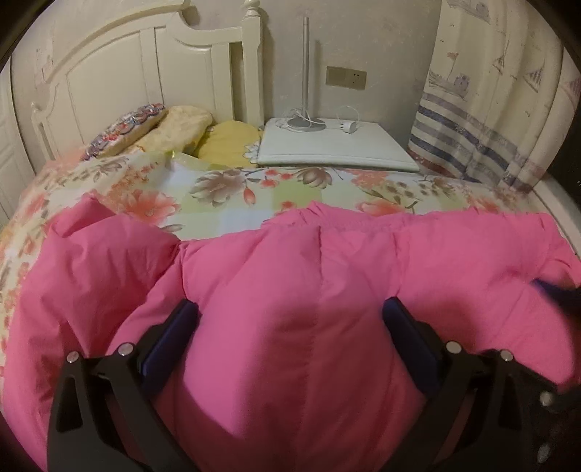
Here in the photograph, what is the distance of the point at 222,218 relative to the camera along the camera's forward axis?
234mm

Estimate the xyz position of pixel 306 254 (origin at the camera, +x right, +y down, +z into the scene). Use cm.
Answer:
(0.8, 0.7, 10.4)

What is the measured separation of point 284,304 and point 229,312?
0.076ft

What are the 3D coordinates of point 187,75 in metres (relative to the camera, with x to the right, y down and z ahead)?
(-0.424, -0.678, 0.671)

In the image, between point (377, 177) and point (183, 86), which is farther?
point (183, 86)

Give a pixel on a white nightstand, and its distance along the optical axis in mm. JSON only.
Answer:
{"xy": [337, 145], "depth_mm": 690}

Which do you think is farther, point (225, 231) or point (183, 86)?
point (183, 86)

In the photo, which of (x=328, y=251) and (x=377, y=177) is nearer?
(x=328, y=251)

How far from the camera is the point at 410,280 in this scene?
10.4 cm

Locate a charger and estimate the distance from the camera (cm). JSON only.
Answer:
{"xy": [348, 125], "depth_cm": 74.8}

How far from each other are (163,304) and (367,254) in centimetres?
10.7

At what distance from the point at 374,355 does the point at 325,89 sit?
100.1 centimetres

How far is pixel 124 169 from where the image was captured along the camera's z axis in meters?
0.238

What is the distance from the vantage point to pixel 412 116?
2.805 ft

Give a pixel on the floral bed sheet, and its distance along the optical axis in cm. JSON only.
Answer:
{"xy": [225, 181], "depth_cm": 28.1}

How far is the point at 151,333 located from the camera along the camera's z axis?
7.1 cm

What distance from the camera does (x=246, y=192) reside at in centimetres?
26.4

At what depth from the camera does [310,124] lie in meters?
0.776

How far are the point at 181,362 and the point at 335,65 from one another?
1.029 meters

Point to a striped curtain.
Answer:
(490, 108)

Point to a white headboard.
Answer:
[127, 73]

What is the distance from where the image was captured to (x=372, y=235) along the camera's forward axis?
119mm
